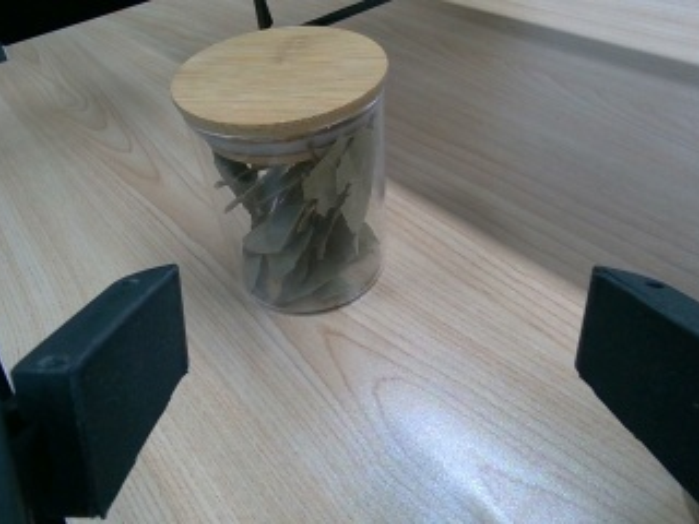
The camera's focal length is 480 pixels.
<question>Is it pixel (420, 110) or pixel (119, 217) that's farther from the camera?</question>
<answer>Pixel (420, 110)</answer>
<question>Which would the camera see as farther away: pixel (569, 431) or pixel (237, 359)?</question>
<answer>Pixel (237, 359)</answer>
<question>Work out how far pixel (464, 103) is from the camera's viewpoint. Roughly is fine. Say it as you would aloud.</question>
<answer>Eleven inches</answer>
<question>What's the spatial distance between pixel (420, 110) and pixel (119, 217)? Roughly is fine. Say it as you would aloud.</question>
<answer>Seven inches</answer>
